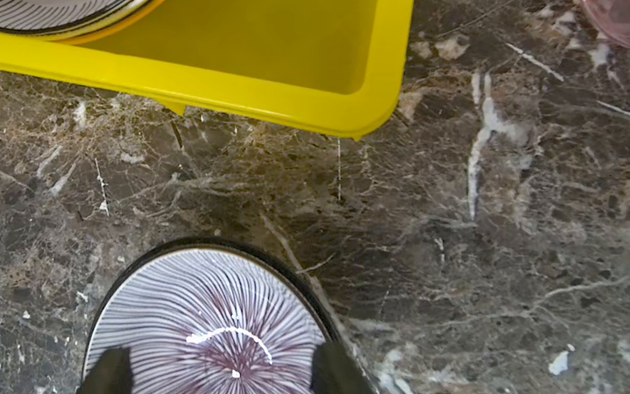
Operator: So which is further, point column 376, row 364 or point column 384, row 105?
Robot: Point column 376, row 364 is further away.
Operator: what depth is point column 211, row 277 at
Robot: It's roughly 8.0 inches from the lens.
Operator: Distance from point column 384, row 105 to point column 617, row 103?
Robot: It's about 6.0 inches.
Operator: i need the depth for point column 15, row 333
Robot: Depth: 10.4 inches.
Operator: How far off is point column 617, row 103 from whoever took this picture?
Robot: 9.8 inches, roughly.
